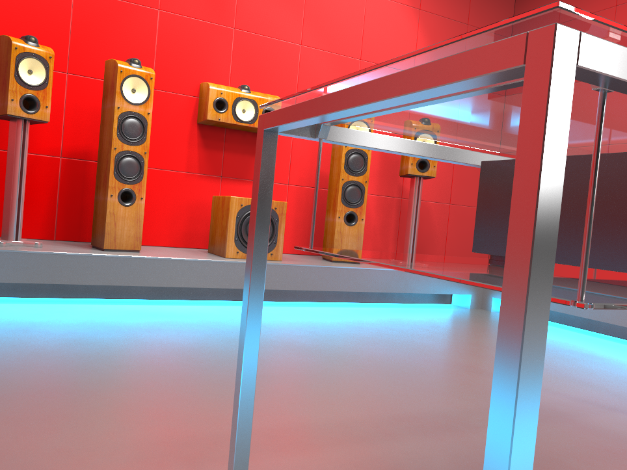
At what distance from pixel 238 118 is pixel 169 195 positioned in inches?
26.5

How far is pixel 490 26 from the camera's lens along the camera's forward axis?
451 mm

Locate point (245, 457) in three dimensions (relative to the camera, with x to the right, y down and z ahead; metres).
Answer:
(-0.10, 0.34, 0.88)

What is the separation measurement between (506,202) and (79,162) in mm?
3198

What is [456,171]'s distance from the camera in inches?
191

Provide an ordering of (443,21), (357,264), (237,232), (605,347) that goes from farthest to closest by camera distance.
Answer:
1. (443,21)
2. (357,264)
3. (237,232)
4. (605,347)

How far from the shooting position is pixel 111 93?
10.2ft

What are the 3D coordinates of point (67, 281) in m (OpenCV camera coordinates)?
(-1.19, 0.23, 2.80)

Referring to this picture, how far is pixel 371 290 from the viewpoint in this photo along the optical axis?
3598mm

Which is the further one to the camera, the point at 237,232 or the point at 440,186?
the point at 440,186

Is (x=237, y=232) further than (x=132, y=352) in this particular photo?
Yes

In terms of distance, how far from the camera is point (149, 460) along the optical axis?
1.18m

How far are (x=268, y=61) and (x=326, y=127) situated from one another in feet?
10.9

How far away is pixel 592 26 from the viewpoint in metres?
0.42

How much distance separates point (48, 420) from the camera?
1.35 meters

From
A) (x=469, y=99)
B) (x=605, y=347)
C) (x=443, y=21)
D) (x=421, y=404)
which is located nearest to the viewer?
(x=469, y=99)

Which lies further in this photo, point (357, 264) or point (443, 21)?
point (443, 21)

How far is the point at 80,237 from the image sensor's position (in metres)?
3.55

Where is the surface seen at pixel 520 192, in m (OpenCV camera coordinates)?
(0.15, -0.03, 0.41)

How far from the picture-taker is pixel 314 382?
185 centimetres

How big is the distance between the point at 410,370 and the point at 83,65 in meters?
2.69

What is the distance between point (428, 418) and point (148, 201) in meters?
2.63

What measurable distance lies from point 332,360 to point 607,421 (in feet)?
3.06
